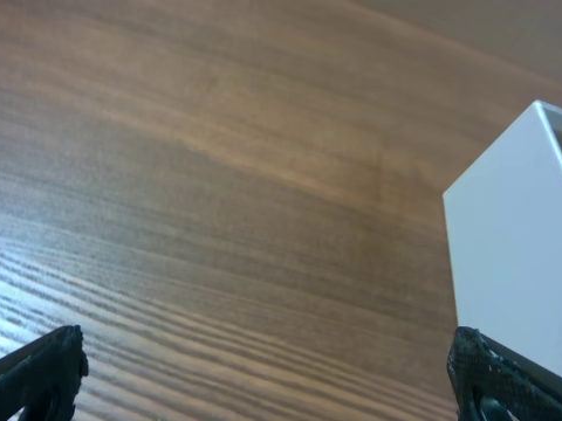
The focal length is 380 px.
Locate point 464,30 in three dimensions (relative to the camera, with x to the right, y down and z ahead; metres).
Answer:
(0.259, -0.255, 0.543)

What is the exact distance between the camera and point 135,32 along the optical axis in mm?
361

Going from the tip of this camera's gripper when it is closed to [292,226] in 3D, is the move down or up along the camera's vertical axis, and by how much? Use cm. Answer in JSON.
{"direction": "up", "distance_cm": 2.3}

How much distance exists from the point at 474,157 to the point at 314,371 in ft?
0.94

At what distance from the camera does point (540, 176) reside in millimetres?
233

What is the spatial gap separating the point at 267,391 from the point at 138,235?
11.9 cm

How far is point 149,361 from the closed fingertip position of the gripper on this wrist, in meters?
0.13

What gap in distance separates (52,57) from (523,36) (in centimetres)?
58.8

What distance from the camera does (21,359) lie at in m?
0.07

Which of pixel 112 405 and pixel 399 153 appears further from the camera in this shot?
pixel 399 153

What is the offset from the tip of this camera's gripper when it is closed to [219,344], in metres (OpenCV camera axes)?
(-0.030, 0.040, 0.114)

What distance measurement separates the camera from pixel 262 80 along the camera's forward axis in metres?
0.37

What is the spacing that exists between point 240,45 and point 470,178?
0.26 m

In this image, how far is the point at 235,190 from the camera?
0.28m

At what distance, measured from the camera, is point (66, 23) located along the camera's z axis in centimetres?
34.0

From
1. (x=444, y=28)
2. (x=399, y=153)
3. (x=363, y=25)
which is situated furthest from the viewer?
(x=444, y=28)

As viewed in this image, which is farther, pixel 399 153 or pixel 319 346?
pixel 399 153

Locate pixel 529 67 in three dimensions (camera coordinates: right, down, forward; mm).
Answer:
(366, -211, 566)

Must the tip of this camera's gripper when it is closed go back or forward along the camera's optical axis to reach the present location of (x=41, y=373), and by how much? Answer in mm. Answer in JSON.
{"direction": "back", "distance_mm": 19}

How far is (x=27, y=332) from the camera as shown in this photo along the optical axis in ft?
0.61

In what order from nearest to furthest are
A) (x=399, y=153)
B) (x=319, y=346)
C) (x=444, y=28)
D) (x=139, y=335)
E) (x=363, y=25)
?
(x=139, y=335)
(x=319, y=346)
(x=399, y=153)
(x=363, y=25)
(x=444, y=28)

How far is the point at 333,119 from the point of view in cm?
36.1

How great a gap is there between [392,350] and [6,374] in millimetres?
215

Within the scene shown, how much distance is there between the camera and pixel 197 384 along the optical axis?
19.4 centimetres

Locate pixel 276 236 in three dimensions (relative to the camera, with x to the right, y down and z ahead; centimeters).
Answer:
(-0.3, 1.8, 26.3)

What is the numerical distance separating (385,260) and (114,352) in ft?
0.61
